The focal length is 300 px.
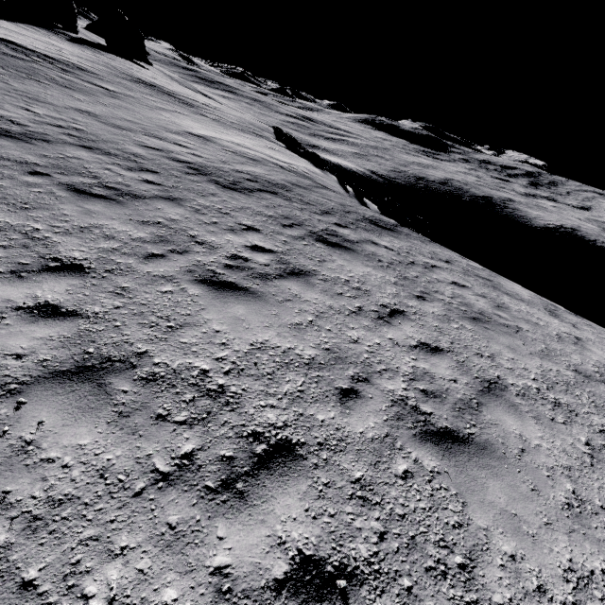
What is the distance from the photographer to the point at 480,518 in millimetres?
3186

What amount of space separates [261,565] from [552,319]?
33.8ft

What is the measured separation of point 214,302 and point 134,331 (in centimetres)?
128

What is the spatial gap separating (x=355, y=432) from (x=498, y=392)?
304cm

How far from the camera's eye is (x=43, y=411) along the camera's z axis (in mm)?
2820

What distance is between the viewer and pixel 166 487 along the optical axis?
2611mm

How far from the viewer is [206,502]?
103 inches

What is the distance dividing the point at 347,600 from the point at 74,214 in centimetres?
715

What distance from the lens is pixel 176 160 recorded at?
1091cm

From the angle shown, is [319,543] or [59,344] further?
[59,344]

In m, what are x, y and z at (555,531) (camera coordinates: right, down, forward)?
(2.76, 2.50, 3.30)

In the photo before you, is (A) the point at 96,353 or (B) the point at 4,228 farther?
(B) the point at 4,228

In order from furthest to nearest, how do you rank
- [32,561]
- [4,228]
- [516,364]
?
[516,364], [4,228], [32,561]

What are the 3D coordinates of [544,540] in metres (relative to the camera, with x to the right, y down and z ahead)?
(2.56, 2.51, 3.19)

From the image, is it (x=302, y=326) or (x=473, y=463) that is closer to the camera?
(x=473, y=463)

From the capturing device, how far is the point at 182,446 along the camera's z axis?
2.92m

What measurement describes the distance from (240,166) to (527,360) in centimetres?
1210

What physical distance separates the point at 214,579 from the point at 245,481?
0.72 metres

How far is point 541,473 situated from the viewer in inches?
154

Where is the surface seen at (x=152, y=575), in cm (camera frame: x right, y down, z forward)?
(-107, 194, 215)

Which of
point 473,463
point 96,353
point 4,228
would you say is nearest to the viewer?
point 96,353

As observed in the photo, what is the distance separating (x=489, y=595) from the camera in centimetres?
264

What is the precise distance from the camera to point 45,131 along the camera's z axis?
9.32 m
